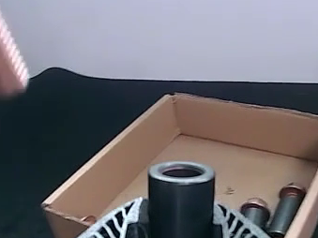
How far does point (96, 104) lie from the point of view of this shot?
47.2 centimeters
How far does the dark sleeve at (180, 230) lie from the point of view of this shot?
12.0 centimeters
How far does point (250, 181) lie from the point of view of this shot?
32.1 centimeters
